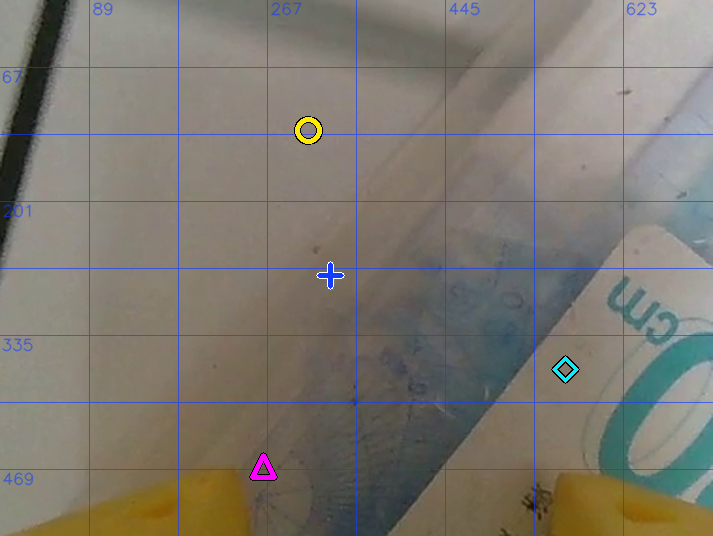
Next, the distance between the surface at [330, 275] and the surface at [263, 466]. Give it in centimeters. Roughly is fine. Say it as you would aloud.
Three centimetres
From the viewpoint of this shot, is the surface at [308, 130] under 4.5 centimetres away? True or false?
False
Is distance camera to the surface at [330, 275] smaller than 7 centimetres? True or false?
False
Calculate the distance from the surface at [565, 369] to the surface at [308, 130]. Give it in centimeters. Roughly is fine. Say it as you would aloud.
Five centimetres
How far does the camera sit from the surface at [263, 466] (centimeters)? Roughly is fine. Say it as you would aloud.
Ten centimetres
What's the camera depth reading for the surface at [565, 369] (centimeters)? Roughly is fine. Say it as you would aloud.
Ten centimetres
